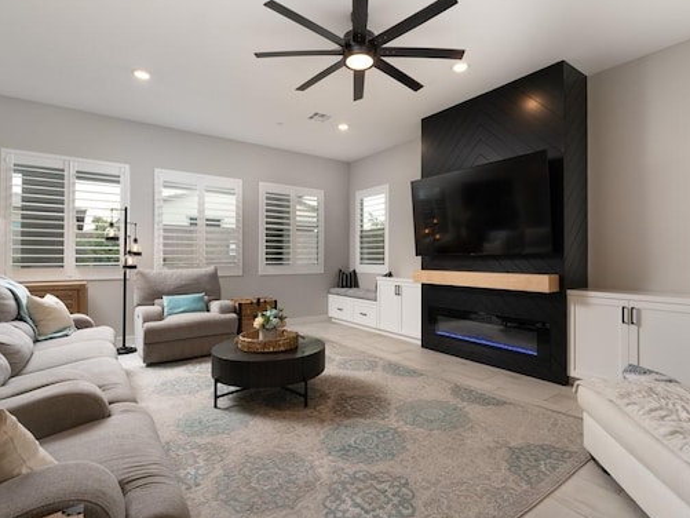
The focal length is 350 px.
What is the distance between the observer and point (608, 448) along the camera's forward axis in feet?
6.08

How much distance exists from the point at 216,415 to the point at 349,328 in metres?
3.38

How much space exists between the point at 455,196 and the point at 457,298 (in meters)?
1.22

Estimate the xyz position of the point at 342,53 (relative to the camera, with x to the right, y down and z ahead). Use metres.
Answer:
(-0.02, -1.52, 2.58)

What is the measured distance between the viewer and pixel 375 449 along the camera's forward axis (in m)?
2.23

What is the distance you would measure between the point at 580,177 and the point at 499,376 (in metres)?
2.17

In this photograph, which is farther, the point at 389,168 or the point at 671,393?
the point at 389,168

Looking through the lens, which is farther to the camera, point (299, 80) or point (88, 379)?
point (299, 80)

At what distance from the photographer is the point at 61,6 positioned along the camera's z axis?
264 cm

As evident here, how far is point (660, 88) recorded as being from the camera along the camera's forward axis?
3.16 metres

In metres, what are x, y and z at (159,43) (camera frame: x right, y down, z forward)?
(-1.63, -1.90, 3.11)

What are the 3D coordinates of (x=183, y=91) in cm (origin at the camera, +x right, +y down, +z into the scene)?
(-182, -191, 401)

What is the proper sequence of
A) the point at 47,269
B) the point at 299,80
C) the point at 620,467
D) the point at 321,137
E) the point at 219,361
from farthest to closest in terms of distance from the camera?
the point at 321,137, the point at 47,269, the point at 299,80, the point at 219,361, the point at 620,467

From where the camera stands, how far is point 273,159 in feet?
20.1

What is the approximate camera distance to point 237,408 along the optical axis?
2.87 meters

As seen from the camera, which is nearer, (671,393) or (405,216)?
(671,393)

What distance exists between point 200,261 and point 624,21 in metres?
5.53

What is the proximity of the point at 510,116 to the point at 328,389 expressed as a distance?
3.31 meters

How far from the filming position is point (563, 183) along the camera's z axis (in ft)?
10.9

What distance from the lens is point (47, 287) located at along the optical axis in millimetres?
4225

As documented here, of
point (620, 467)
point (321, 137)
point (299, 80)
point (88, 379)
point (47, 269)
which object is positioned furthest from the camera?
point (321, 137)

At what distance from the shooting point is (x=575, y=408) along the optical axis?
2823 millimetres

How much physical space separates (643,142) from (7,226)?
22.5ft
